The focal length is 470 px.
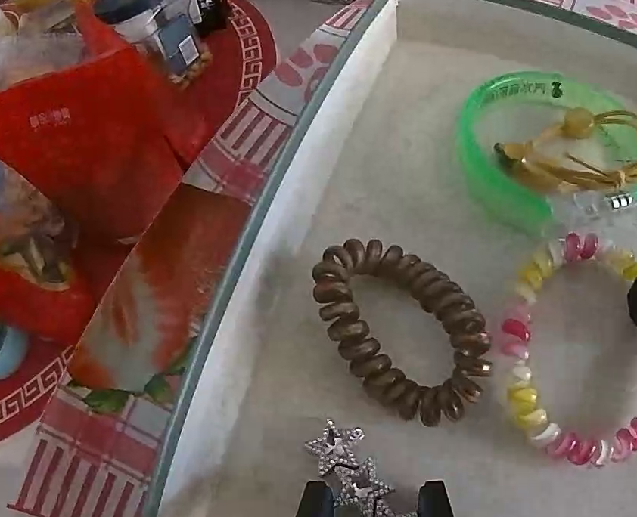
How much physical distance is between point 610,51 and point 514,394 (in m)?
0.160

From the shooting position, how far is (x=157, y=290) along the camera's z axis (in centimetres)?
14.9

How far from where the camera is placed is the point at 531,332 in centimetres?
12.9

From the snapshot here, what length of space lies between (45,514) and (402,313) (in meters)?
0.129

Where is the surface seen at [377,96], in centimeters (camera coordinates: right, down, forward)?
(2.2, -6.9, 18.6)

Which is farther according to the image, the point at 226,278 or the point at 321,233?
the point at 321,233

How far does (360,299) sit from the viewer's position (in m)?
0.138

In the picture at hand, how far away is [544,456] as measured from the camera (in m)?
0.112

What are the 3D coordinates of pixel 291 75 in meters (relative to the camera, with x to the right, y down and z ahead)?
(-0.014, -0.084, 0.201)

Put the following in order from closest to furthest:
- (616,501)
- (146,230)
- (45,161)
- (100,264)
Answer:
(616,501) → (146,230) → (45,161) → (100,264)

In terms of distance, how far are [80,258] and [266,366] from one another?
338 millimetres

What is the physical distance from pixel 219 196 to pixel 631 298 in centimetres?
14.2

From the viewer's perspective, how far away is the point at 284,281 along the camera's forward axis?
5.86 inches

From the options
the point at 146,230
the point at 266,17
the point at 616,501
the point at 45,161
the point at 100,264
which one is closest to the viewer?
the point at 616,501

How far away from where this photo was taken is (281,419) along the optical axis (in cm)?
13.1

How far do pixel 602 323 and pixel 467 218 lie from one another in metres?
0.057

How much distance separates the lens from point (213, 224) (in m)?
0.162

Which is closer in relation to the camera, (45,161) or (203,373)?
(203,373)

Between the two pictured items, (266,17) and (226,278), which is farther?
(266,17)

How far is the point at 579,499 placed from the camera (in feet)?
0.343

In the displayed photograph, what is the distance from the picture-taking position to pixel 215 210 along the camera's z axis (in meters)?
0.165

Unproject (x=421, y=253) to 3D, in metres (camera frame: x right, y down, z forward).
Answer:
(0.033, -0.002, 0.148)

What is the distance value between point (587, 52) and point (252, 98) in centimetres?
14.6
